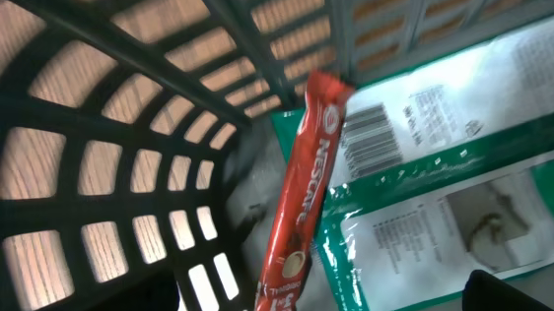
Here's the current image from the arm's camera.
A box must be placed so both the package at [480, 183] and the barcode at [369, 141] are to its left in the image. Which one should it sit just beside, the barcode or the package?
the package
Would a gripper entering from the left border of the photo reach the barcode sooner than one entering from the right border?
no
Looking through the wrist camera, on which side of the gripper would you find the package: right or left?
right
